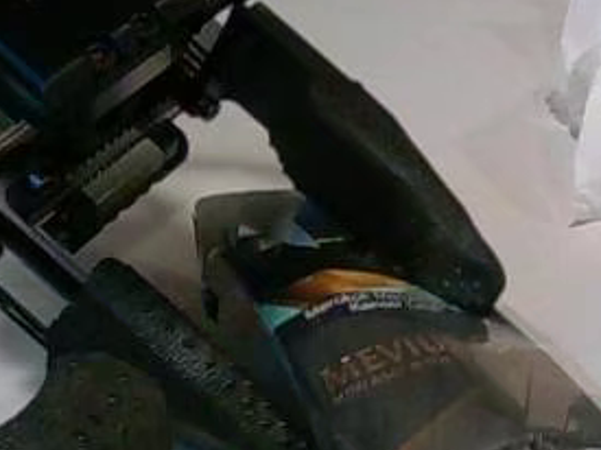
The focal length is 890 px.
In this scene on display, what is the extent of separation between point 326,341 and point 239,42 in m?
0.065

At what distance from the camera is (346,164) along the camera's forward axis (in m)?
0.171

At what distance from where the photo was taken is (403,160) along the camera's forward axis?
167 mm

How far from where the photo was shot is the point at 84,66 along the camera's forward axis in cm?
14.0

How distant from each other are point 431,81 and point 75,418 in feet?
0.846

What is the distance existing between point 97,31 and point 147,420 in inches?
2.90

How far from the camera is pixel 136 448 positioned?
0.088m

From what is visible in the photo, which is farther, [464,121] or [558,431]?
[464,121]

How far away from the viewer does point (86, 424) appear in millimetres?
81

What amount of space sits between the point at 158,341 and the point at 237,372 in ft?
0.044

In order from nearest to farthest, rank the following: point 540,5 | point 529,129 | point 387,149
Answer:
1. point 387,149
2. point 529,129
3. point 540,5

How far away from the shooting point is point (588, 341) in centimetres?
19.2

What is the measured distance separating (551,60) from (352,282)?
8.13 inches

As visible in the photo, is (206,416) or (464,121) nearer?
(206,416)

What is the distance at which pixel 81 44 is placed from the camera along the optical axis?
0.141 metres

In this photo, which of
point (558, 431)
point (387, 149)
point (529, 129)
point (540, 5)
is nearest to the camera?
point (558, 431)

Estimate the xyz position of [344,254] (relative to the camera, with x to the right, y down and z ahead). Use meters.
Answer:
(0.009, 0.006, 0.172)

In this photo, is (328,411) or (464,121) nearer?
(328,411)

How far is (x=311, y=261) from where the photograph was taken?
16.9 centimetres

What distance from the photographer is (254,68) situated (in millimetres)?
179

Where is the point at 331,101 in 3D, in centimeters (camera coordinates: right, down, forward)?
(0.6, -2.3, 17.1)

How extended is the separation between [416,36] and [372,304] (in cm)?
22.3

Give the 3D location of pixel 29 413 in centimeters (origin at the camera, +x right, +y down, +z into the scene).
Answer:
(-2.5, 1.7, 8.3)
